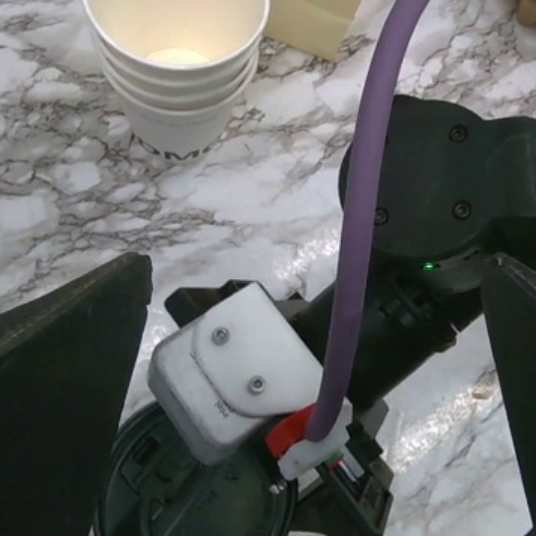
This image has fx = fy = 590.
sideways move needed to align with the lid at (177, 499)? Answer in millimeters. No need to be exact.
64 mm to the left
